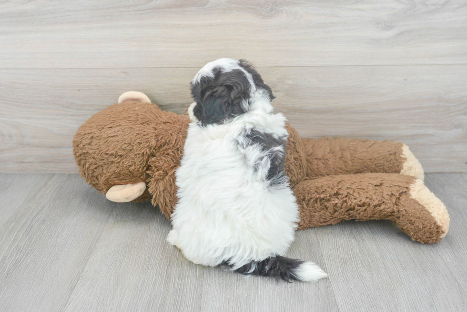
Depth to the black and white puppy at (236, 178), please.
It's about 0.625 m away.
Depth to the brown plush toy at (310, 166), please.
It's about 0.788 m away.
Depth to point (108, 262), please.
It's about 0.679 m away.
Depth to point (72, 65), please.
It's about 0.809 m away.
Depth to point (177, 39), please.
It's about 0.786 m away.
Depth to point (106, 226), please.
It's about 0.756 m away.
